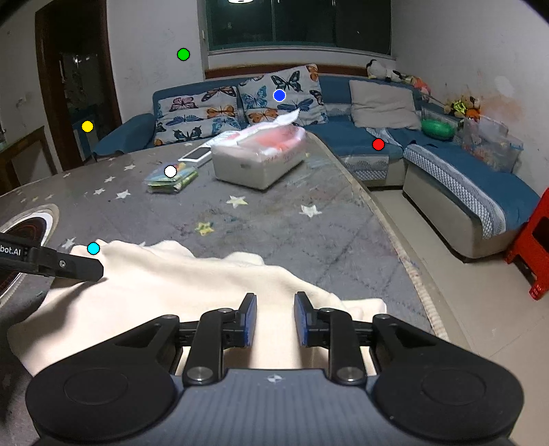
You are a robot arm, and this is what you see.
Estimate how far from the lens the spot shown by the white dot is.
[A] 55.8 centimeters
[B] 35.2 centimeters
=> B
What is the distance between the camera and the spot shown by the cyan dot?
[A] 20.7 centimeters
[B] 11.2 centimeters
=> A
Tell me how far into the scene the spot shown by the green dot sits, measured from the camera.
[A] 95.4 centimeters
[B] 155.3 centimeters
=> B
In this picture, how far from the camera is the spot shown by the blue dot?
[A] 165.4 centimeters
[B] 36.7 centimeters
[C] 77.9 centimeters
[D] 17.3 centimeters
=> A
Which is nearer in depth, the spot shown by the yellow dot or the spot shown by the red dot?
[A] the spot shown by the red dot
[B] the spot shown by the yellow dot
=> A
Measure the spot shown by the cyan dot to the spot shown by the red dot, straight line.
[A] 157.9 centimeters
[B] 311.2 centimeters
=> A
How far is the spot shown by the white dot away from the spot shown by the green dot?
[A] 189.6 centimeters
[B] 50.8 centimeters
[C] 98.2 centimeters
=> A
